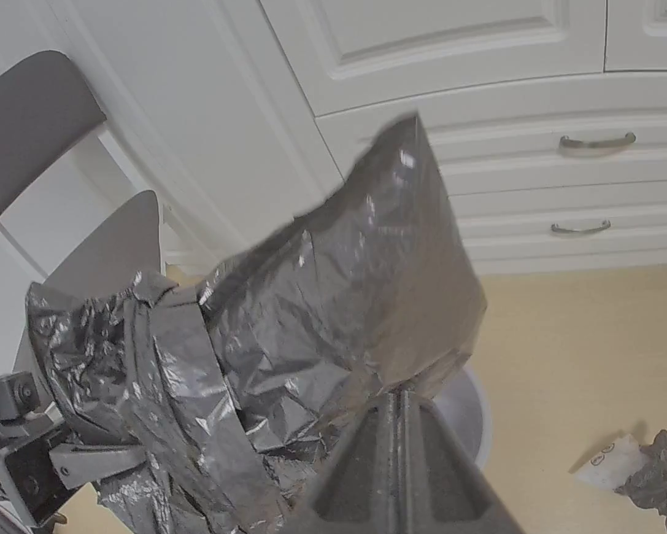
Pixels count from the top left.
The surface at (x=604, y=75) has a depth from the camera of 25.0 cm.
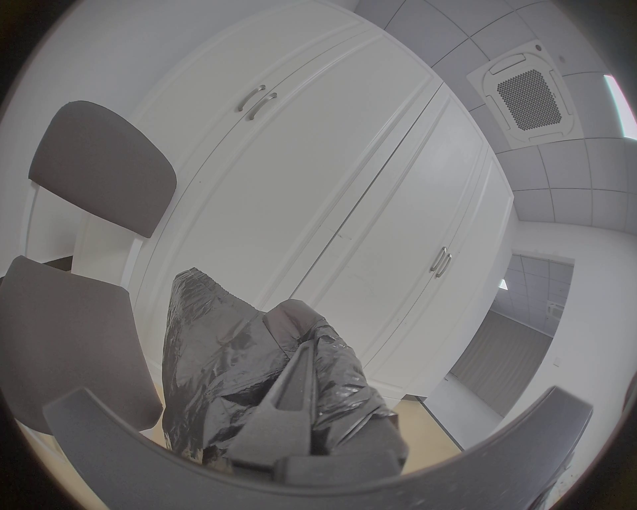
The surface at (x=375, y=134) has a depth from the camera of 43.8 cm.
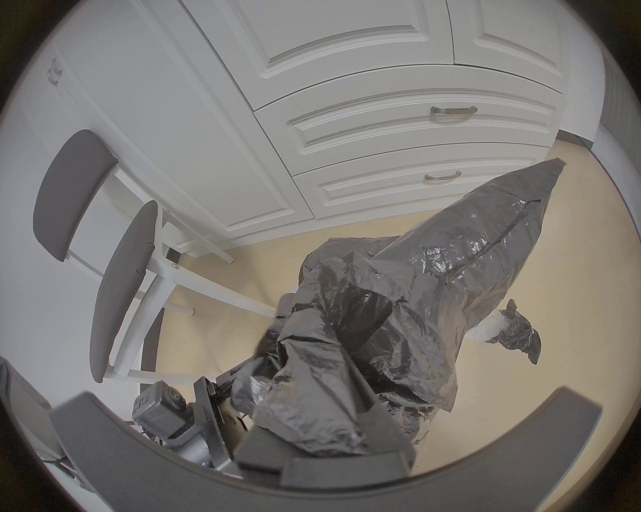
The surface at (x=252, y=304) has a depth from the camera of 44.3 cm.
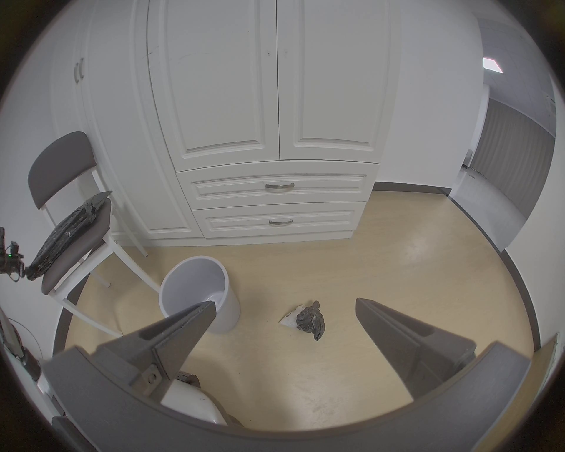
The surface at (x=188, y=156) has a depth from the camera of 46.1 cm.
